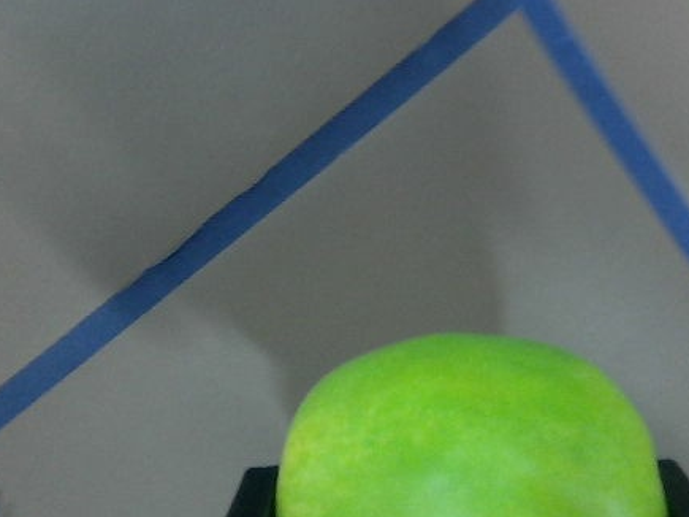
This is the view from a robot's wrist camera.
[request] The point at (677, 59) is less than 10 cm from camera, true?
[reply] no
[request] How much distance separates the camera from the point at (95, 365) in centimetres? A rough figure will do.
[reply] roughly 21 cm
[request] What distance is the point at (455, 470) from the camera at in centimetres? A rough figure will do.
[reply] roughly 13 cm
